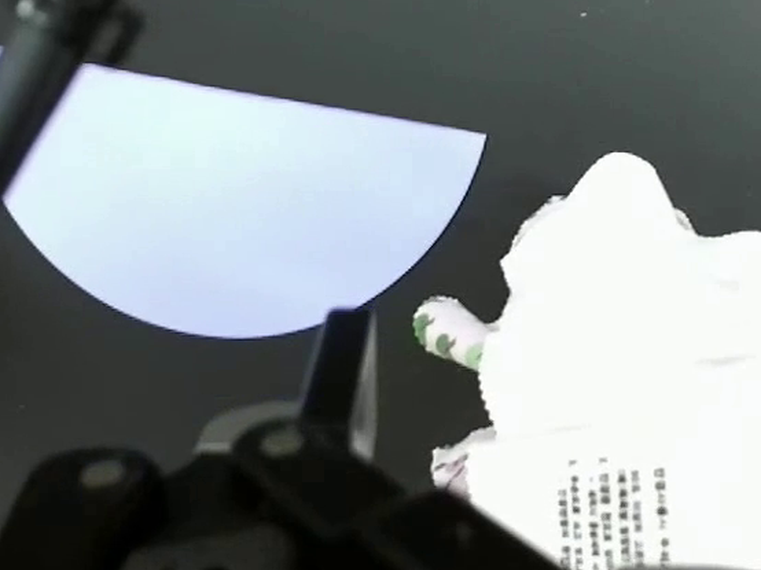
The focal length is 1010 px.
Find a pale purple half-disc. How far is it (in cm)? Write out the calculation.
Position in the image: (227, 206)
Edge pixels: (215, 337), (258, 96)
Apparent size = √((258 - 215)² + (337 - 96)²) = 245 px
True size ≈ 12.0 cm
Depth = focal length · true size / apparent size = 1010 · 12.0 / 245 = 49.5 cm
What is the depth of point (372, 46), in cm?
46.6
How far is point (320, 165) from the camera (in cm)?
47.6
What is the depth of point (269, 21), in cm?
47.0
